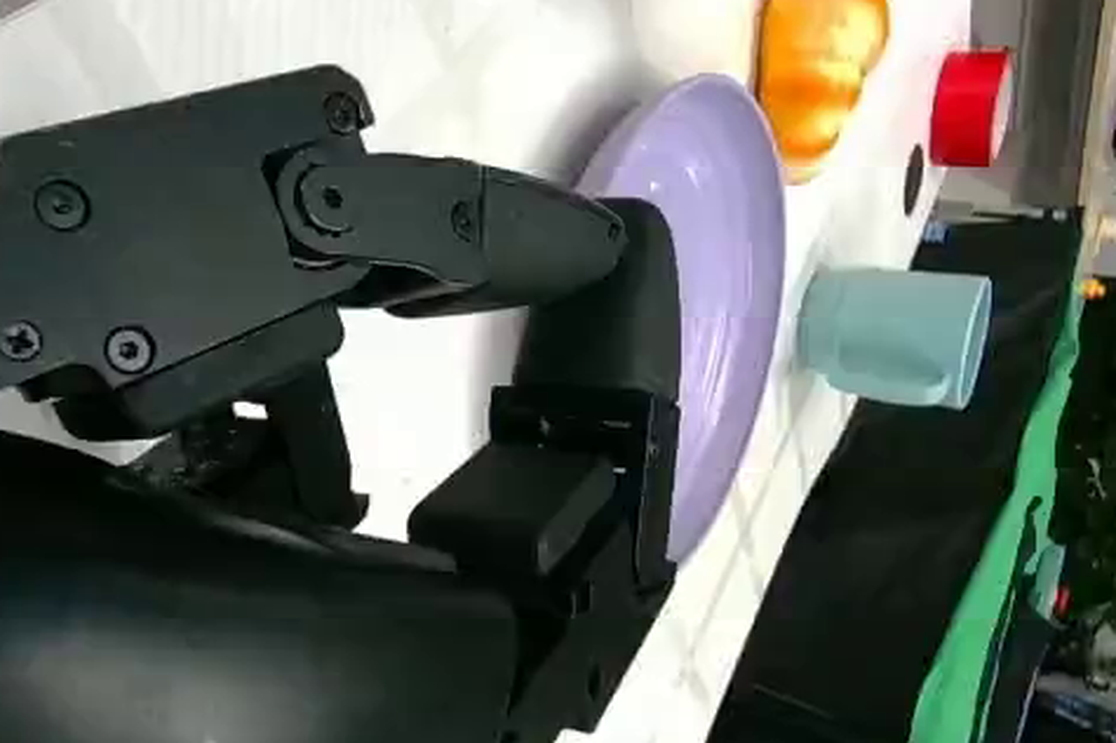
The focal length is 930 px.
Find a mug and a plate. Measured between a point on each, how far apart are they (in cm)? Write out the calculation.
Mug: pixel (893, 337), depth ≈ 52.2 cm
Plate: pixel (715, 297), depth ≈ 41.1 cm
Difference across the image ≈ 12.4 cm
Depth difference = 52.2 - 41.1 = 11.1 cm
Distance = √(difference across the image² + depth difference²) = √(12.4² + 11.1²) = 16.6 cm
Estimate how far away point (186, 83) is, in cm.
17.8
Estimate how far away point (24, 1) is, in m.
0.153
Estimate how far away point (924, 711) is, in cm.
85.7
